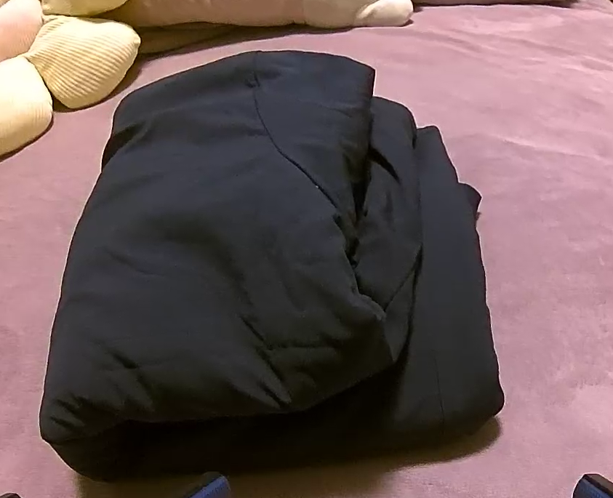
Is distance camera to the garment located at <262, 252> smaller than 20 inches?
Yes.
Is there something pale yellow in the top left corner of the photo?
Yes, a soft, pale yellow item is there.
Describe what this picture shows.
A dark, folded padded garment lies on a soft pink surface, with pale yellow and pinkish plush items behind it and the tips of a gripper at the bottom edge.
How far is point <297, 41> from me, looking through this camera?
30.1 inches.
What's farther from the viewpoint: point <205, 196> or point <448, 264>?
Point <448, 264>.
